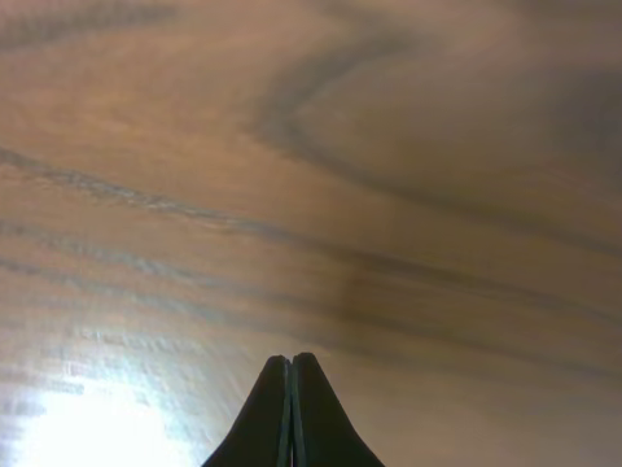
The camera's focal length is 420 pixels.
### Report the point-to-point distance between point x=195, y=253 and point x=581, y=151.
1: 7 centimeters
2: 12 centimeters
2

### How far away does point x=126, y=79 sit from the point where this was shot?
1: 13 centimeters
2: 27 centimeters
1

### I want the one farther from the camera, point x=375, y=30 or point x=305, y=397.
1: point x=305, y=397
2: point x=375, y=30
2

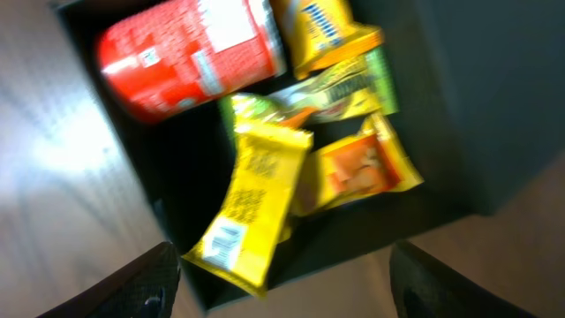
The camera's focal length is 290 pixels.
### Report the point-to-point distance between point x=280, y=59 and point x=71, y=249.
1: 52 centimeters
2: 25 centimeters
2

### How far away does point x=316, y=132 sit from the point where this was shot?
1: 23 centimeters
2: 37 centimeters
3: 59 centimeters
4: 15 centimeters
1

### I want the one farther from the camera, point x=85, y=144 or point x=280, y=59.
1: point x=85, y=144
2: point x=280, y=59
1

